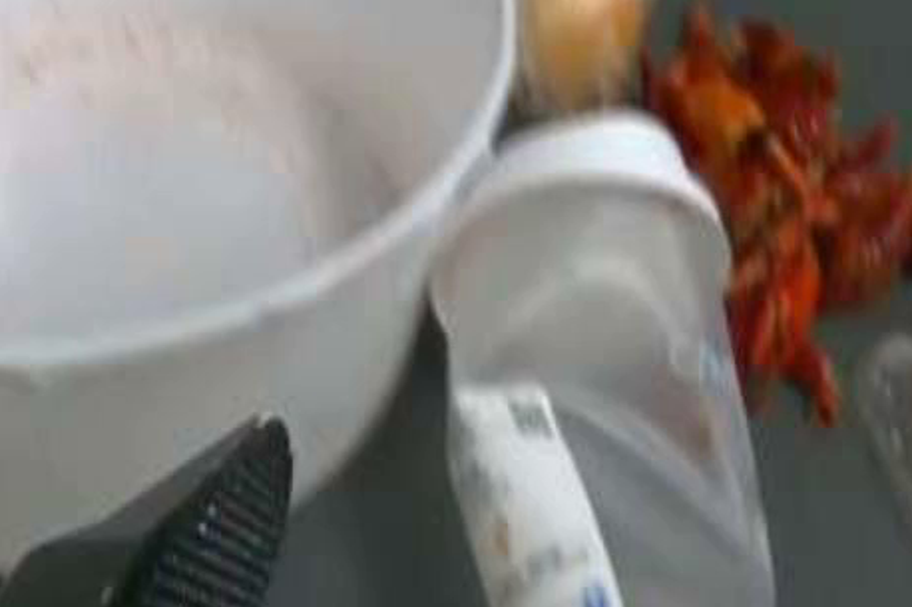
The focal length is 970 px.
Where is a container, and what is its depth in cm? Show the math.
Location: (600, 428)
Opposite edges: (465, 511), (753, 471)
Apparent span = sqrt((753 - 465)**2 + (511 - 471)**2) = 291 px
Real span ~ 7.7 cm
Depth = focal length * real span / apparent span = 970 * 7.7 / 291 = 25.7 cm
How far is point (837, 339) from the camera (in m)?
0.356
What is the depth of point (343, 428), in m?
0.263
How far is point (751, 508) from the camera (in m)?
0.252
